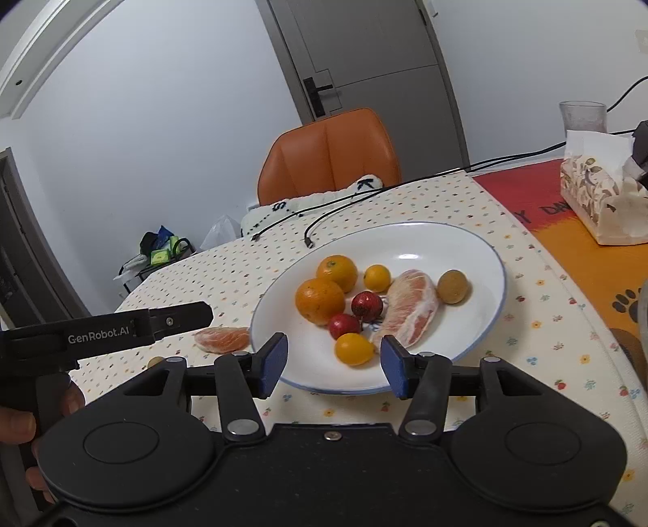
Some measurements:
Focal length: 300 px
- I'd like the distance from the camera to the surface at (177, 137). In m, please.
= 1.6
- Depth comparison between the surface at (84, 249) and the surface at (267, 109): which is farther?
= surface at (84, 249)
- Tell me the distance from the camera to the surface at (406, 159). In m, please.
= 1.7
